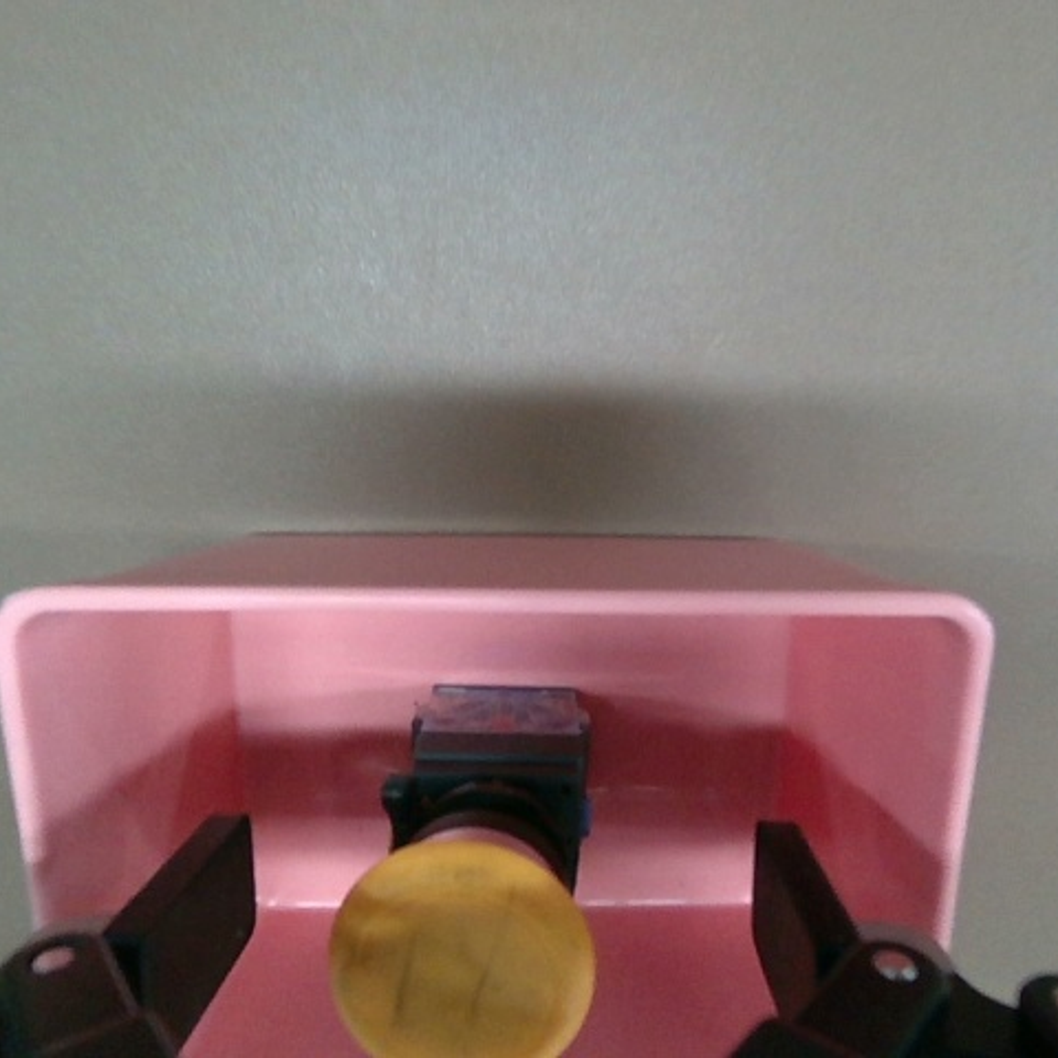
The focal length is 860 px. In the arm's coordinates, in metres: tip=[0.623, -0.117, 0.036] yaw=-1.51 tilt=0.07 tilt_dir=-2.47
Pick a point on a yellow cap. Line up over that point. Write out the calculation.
Yellow cap: at (461, 942)
Where the gripper would land: (511, 842)
Gap right in the image: about -0.006 m
Gap up in the image: about 0.009 m, after correcting for the viewing angle (in raw pixels, the point is below the landing spot)
Image right, in the arm's axes = (cos(yaw), sin(yaw)) = (cos(-1.51), sin(-1.51)) = (0.061, -0.998)
Image up, in the arm's axes = (-sin(yaw), cos(yaw)) = (0.998, 0.061)
Move = gap right * image right + gap up * image up = -0.006 * (0.061, -0.998) + 0.009 * (0.998, 0.061) = (0.009, 0.007) m
Target = tip + move = (0.623, -0.117) + (0.009, 0.007) = (0.632, -0.110) m
Distance to move = sqrt(0.009^2 + 0.007^2) = 0.011 m
Lined up before moving (within 0.02 m)? 0.011 < 0.02, so yes
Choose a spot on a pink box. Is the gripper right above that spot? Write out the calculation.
Pink box: at (765, 682)
Where the gripper would land: (511, 842)
Gap right in the image: about 0.060 m
Gap up in the image: about 0.017 m
Image right, in the arm's axes = (cos(yaw), sin(yaw)) = (cos(-1.51), sin(-1.51)) = (0.061, -0.998)
Image up, in the arm's axes = (-sin(yaw), cos(yaw)) = (0.998, 0.061)
Move = gap right * image right + gap up * image up = 0.060 * (0.061, -0.998) + 0.017 * (0.998, 0.061) = (0.021, -0.059) m
Target = tip + move = (0.623, -0.117) + (0.021, -0.059) = (0.644, -0.176) m
Distance to move = sqrt(0.021^2 + (-0.059)^2) = 0.063 m
Lined up (within 0.02 m)? 0.063 >= 0.02, so no
